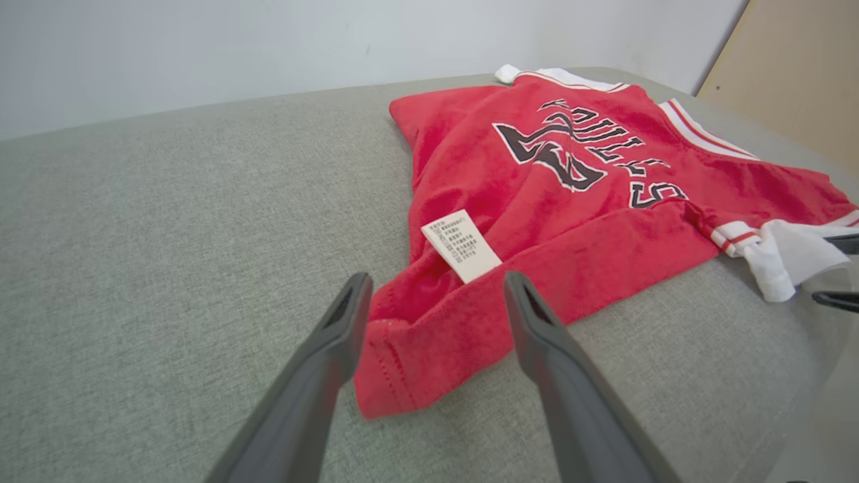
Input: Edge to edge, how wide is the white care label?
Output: approx. 3.1 cm
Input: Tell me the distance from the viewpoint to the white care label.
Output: approx. 14.2 cm
